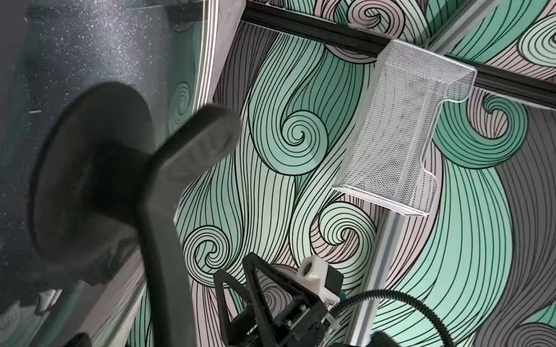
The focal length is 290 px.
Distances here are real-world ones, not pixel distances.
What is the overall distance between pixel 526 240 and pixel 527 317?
0.130 metres

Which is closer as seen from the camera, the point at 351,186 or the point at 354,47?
the point at 351,186

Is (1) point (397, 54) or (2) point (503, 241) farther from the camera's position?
(2) point (503, 241)

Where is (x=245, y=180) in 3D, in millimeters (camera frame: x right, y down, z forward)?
(-74, 15, 600)

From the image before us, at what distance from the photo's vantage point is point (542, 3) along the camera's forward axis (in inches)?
19.66

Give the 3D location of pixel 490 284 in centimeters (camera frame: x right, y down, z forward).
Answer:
(38.6, 19.4, 60.8)

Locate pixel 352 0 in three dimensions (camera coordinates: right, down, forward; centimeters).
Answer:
(13.2, -30.1, 57.0)

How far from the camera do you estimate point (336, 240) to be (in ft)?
1.959

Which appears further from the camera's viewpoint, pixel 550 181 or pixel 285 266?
pixel 550 181

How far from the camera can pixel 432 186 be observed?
0.626 meters

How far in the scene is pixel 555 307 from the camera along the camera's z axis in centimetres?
61.1

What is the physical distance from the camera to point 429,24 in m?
0.580

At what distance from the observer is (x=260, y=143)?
0.612 meters

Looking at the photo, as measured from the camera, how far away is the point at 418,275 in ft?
1.974

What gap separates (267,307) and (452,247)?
0.488m

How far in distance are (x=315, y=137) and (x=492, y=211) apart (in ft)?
1.178

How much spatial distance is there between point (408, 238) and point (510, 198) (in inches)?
7.99

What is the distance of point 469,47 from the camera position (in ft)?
1.996

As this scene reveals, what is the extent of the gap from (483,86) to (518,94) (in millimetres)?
61

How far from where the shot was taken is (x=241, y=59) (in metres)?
0.632

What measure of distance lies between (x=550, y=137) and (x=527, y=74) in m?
0.125
